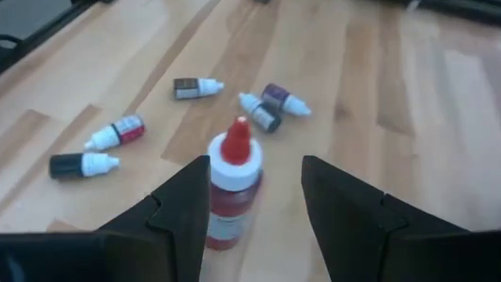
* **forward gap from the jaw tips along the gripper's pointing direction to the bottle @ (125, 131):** 13 centimeters
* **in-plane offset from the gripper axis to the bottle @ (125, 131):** Left: 9 centimeters; down: 4 centimeters
